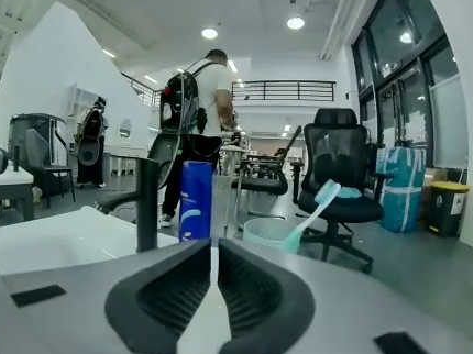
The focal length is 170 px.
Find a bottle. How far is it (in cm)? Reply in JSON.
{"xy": [196, 200], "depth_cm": 23.6}
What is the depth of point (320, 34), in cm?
441.7
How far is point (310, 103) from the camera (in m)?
5.061
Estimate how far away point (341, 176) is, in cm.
107.3
